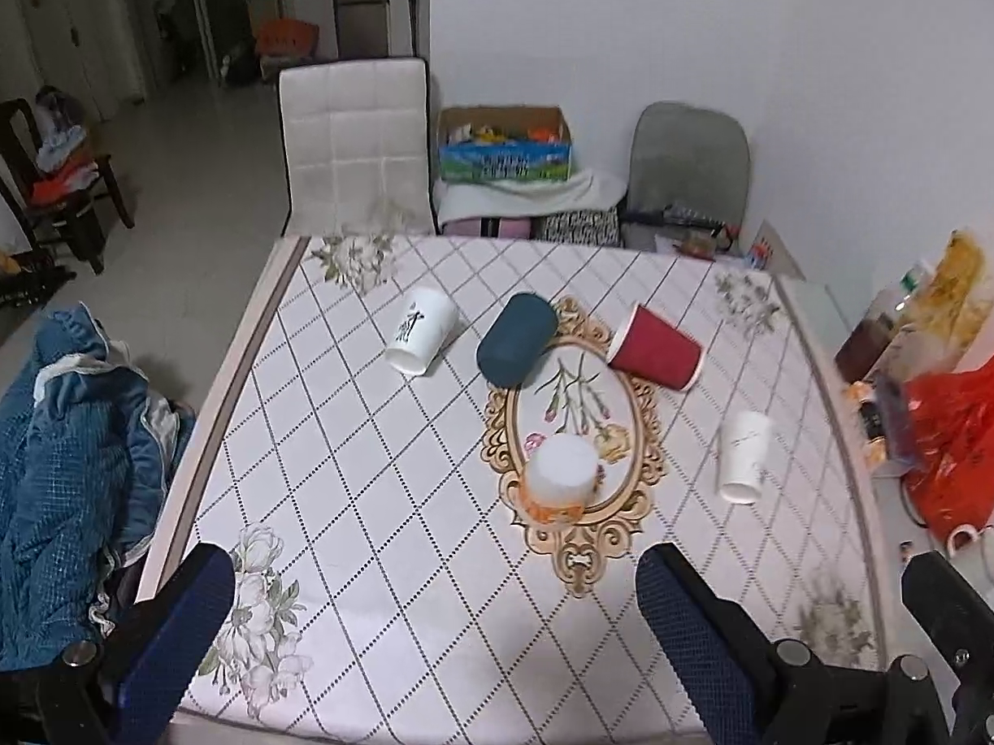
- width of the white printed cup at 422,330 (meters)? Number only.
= 0.065
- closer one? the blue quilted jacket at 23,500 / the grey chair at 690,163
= blue quilted jacket
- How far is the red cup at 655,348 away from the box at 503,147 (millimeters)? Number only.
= 824
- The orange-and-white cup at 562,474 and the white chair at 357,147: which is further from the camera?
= white chair
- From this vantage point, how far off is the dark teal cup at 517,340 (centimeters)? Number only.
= 56.7
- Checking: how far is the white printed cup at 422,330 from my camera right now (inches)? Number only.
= 22.8
